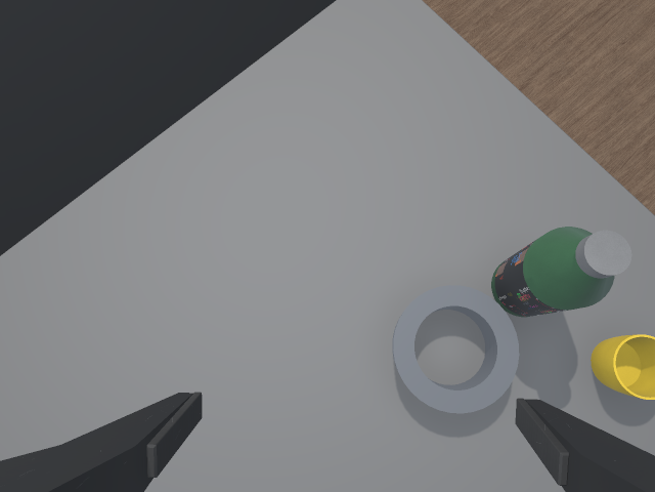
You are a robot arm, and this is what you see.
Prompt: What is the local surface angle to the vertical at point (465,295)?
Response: 90 deg

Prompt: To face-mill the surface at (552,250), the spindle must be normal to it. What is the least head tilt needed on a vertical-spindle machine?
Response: 62 deg

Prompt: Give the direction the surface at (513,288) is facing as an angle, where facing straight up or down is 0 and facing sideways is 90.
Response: 90 deg

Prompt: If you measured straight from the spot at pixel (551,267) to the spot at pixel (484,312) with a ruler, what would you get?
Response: 101 millimetres

